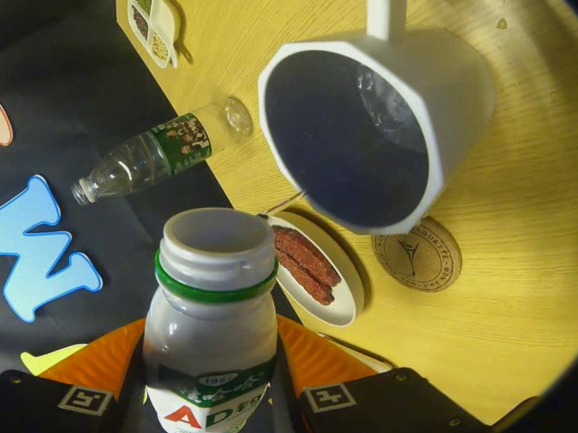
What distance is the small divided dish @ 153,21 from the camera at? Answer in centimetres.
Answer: 34.1 cm
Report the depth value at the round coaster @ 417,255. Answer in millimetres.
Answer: 277 mm
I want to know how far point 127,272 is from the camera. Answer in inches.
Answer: 23.4 in
